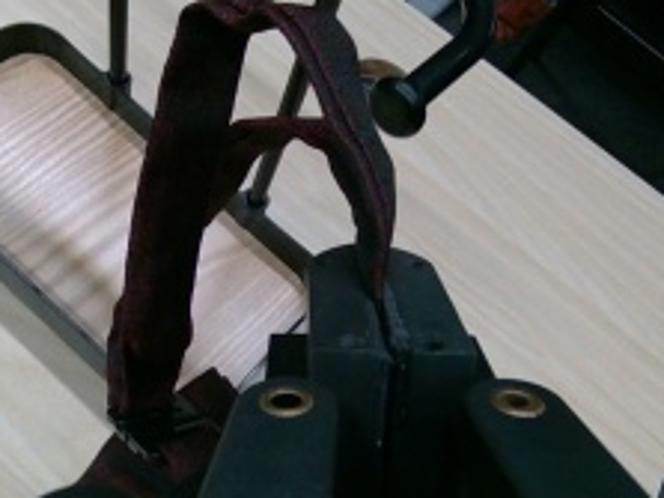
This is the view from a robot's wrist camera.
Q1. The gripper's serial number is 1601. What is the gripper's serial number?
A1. It is 1601.

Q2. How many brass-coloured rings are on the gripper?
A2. Two rings.

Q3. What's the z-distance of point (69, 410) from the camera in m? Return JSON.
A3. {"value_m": 0.261}

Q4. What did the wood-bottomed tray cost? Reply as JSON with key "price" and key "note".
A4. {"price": null, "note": "The photo can't show what the tray cost."}

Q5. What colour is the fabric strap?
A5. The fabric strap is dark maroon.

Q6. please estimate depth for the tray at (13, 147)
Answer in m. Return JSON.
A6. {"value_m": 0.298}

